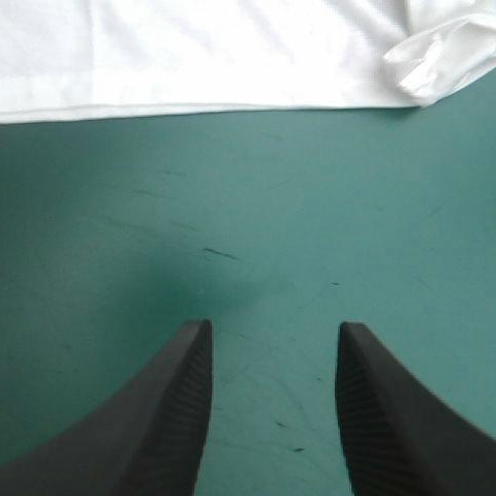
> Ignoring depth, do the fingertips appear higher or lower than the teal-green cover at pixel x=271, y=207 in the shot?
lower
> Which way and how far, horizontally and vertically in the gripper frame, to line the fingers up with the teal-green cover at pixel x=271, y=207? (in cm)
0.1 cm left / 2.8 cm down
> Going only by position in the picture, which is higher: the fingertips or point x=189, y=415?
the fingertips
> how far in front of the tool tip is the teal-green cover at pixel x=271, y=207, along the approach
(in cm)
about 19.3 cm
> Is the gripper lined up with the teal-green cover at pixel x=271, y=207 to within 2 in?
yes
